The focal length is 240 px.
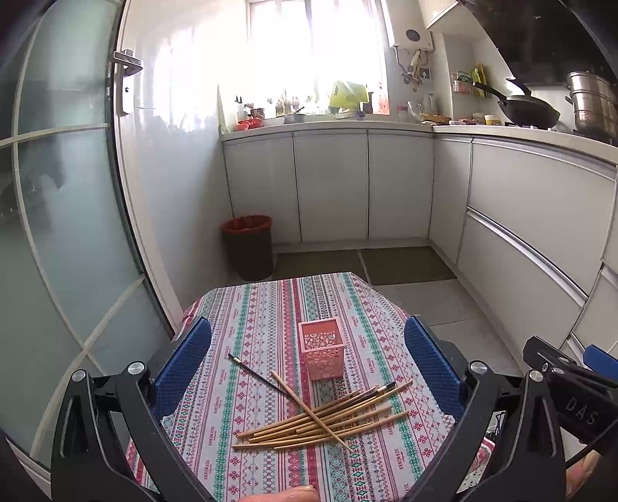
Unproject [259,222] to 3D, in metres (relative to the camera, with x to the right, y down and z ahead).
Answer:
(-0.273, -0.171, 1.305)

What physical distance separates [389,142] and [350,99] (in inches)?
17.41

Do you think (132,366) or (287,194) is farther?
(287,194)

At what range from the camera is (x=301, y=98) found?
61.11 inches

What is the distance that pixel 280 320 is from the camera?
585 mm

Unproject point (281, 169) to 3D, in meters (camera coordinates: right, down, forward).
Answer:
(-0.148, -0.455, 1.231)

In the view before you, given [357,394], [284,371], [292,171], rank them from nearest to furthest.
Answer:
1. [357,394]
2. [284,371]
3. [292,171]

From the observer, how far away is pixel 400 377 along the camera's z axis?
0.397m

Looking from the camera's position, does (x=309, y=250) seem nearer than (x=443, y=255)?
No

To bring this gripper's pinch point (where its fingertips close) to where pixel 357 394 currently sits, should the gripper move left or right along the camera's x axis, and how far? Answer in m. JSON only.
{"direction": "right", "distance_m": 0.091}

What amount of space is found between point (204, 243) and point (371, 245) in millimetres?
952

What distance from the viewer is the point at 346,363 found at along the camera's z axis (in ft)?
1.474

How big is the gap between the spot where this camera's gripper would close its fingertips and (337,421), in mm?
326

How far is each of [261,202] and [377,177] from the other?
0.670 m

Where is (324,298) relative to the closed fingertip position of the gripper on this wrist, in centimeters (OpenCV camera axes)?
(4.4, 9.0, 51.6)

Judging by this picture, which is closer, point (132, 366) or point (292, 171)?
point (132, 366)

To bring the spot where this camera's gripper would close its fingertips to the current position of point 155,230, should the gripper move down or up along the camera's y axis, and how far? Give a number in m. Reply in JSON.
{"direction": "up", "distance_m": 0.108}

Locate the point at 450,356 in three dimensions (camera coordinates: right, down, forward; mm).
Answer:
(55, 40, 74)

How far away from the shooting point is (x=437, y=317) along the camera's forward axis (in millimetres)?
866

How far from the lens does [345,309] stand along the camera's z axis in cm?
60.5

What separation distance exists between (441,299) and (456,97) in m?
1.338

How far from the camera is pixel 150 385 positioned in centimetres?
6.1

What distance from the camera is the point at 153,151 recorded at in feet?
1.965

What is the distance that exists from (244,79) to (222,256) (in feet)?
4.502

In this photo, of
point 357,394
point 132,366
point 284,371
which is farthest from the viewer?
point 284,371

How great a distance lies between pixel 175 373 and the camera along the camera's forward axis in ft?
0.246

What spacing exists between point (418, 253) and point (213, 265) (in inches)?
45.56
